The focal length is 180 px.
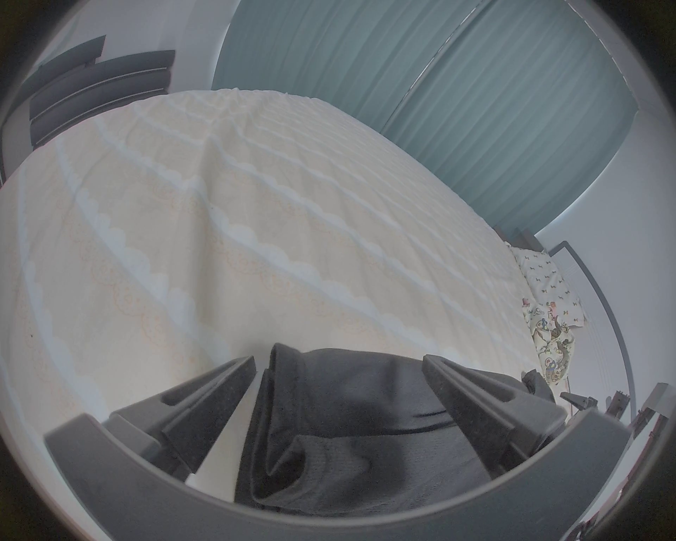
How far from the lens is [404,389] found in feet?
0.347

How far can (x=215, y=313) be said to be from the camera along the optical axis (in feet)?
0.307

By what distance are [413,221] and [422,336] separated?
20.6 centimetres

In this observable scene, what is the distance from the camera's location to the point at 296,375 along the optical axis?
8.5 cm

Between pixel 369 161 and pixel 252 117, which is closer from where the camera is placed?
pixel 252 117

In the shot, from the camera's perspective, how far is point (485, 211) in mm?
1255

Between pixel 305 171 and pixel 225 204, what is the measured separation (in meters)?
0.129

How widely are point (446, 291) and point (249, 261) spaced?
0.777 ft

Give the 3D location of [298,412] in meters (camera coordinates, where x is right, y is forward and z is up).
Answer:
(-0.019, 0.074, -0.069)

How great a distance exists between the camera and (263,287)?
11.8 centimetres

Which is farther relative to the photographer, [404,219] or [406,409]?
[404,219]

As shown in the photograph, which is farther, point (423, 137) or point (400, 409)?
point (423, 137)

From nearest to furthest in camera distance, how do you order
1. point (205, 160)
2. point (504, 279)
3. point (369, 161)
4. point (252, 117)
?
point (205, 160)
point (252, 117)
point (369, 161)
point (504, 279)

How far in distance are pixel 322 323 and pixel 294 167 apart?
204mm

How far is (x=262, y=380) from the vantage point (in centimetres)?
8.6

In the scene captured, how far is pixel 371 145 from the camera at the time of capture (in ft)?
1.736

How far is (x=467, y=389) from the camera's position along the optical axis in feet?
0.177

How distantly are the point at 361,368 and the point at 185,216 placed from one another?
0.533 feet

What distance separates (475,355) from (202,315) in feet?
0.920

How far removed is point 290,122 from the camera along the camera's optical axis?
1.113 ft

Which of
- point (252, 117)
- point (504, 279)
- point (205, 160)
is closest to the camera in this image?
point (205, 160)

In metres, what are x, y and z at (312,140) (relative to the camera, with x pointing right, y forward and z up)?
(-0.050, 0.313, 0.258)

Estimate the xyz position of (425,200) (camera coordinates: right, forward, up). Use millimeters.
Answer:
(222, 421, 179)
